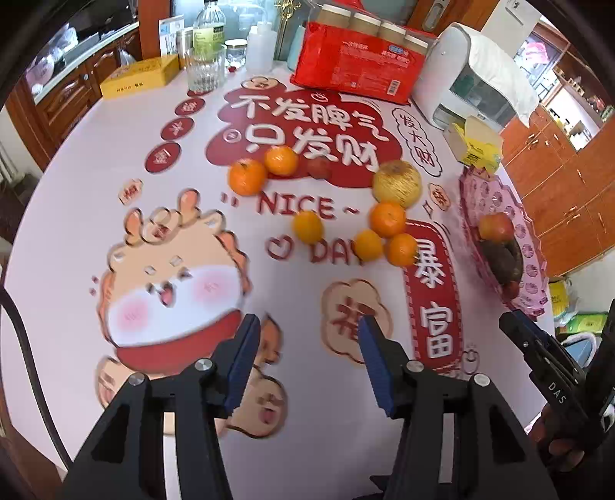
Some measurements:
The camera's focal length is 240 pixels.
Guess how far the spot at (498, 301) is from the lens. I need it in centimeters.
29.8 centimeters
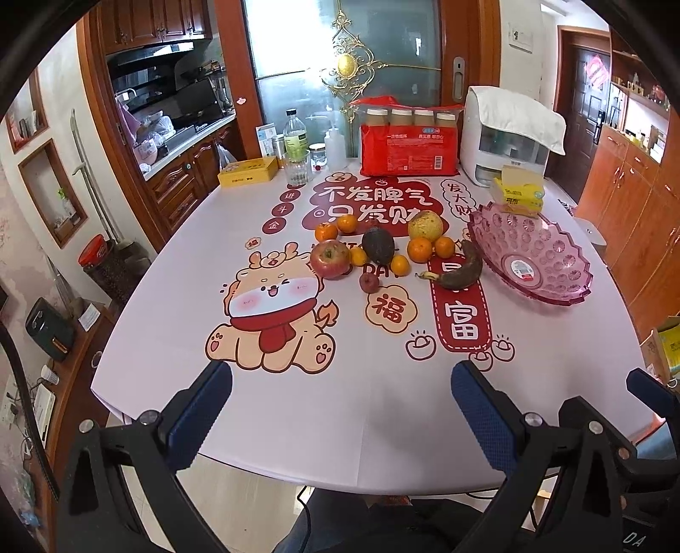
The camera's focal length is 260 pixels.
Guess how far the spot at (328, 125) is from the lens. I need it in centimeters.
70.6 centimeters
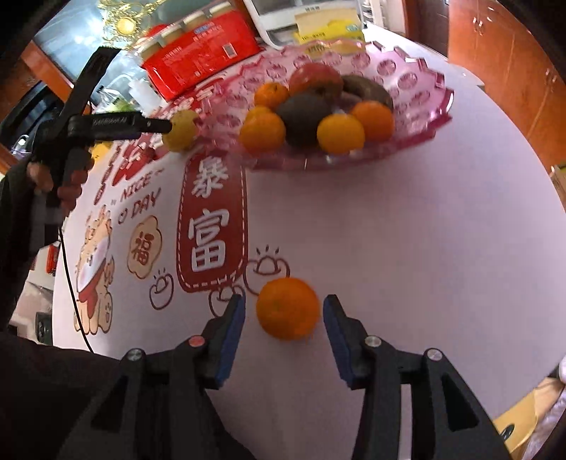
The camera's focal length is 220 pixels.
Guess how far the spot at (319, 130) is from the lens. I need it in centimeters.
14.1 centimeters
